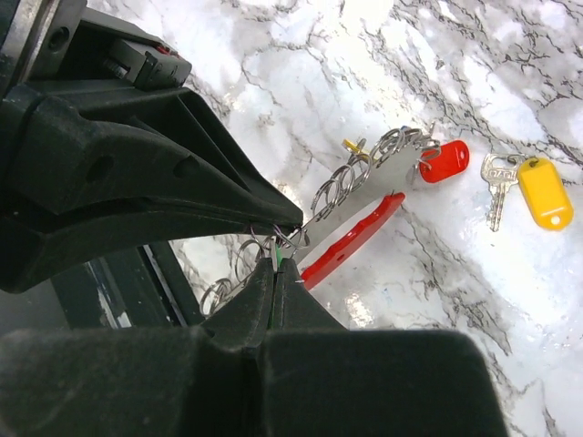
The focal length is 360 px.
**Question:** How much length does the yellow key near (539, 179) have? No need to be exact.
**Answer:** approximately 50mm

